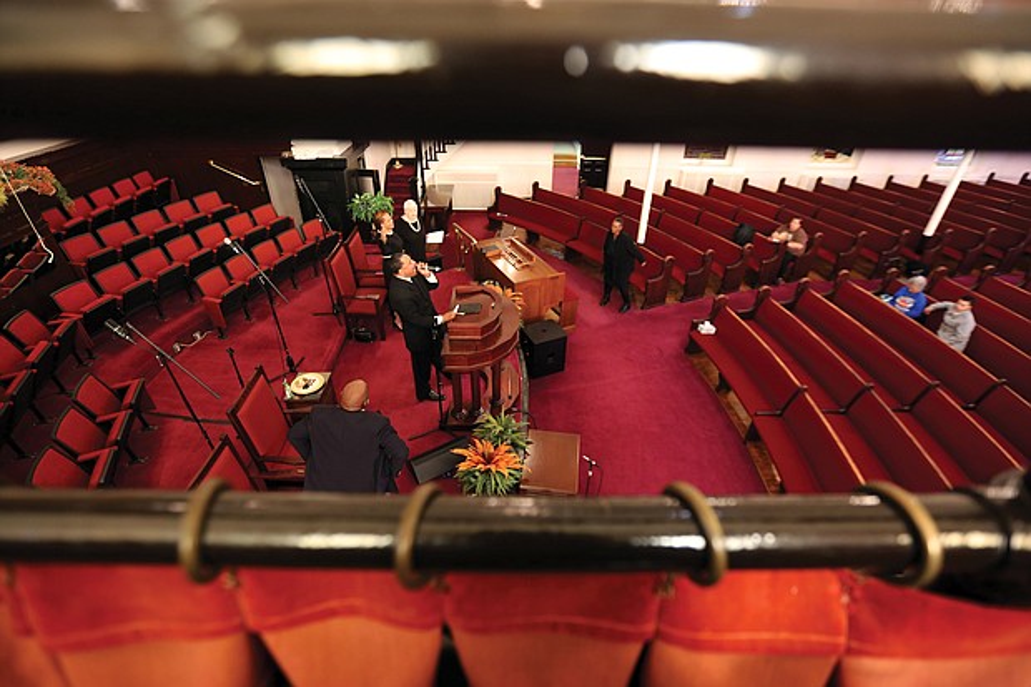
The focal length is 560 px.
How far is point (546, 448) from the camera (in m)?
5.244
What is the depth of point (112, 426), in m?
5.360
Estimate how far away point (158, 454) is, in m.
5.669
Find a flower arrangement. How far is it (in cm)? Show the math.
Pixel: (493, 456)
Endpoints: (476, 494), (513, 416)
Apparent size = sqrt((513 - 476)^2 + (494 - 416)^2) = 86 px
True size ≈ 70.6 cm
Depth = focal length * true size / apparent size = 560 * 70.6 / 86 = 459.7 cm
